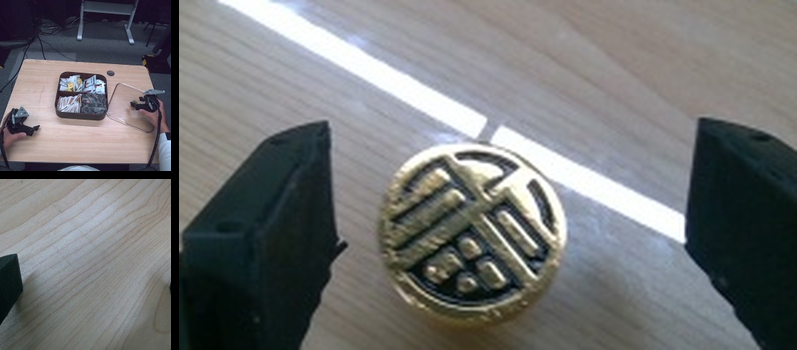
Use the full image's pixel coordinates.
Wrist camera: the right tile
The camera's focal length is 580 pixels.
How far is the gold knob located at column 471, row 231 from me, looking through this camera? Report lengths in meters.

0.108

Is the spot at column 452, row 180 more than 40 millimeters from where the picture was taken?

Yes.

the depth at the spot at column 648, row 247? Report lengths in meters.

0.134

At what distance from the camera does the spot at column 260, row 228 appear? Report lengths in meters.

0.065

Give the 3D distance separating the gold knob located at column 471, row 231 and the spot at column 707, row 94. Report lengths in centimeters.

7.9

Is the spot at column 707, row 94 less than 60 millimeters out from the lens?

No.

